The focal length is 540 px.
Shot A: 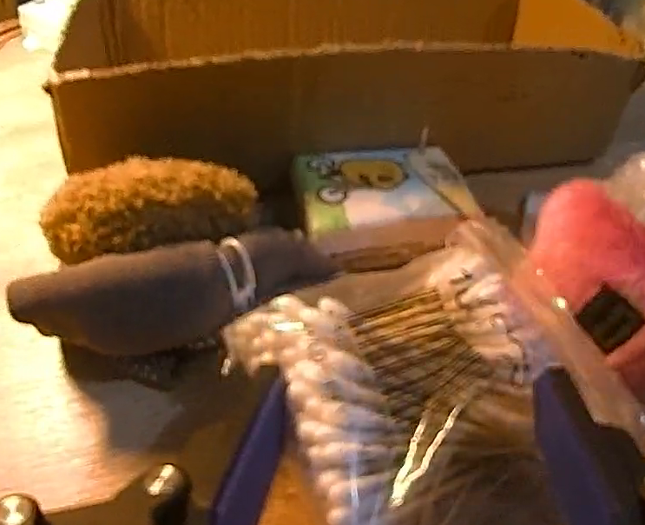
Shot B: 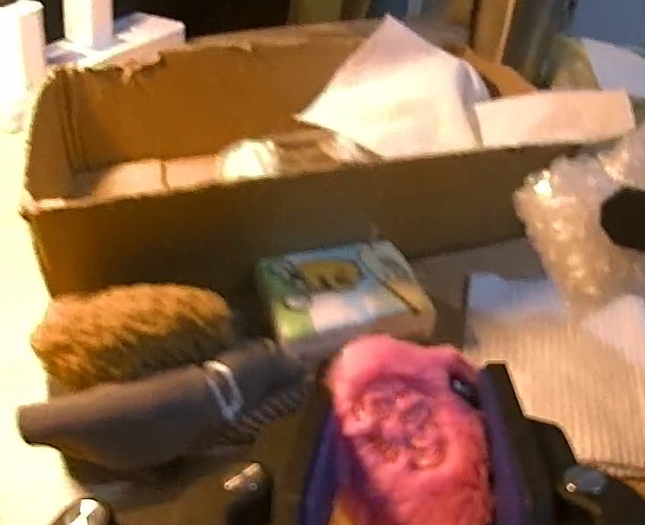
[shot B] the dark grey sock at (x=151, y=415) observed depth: 14.7 cm
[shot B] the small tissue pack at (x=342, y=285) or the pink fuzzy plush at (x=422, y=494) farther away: the small tissue pack
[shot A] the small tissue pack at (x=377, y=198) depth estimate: 18.5 cm
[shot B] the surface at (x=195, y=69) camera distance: 27.9 cm
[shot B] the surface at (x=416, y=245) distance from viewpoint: 25.8 cm
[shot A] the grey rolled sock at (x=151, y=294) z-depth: 13.4 cm
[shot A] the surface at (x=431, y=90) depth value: 19.3 cm
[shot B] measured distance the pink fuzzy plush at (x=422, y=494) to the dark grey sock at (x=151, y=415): 8.7 cm
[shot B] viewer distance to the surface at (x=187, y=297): 17.1 cm
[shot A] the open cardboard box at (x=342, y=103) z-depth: 19.0 cm
